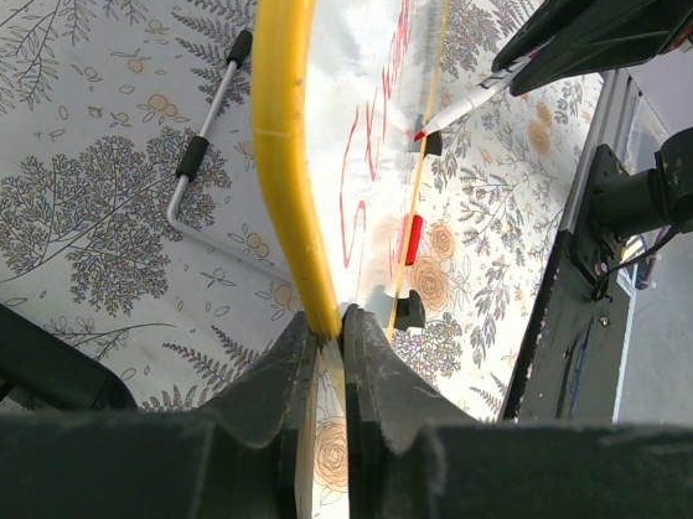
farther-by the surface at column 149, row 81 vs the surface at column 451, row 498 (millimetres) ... 274
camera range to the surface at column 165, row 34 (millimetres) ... 320
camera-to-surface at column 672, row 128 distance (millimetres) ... 816
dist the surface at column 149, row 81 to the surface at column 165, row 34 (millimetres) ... 38
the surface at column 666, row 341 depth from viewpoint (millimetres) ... 616
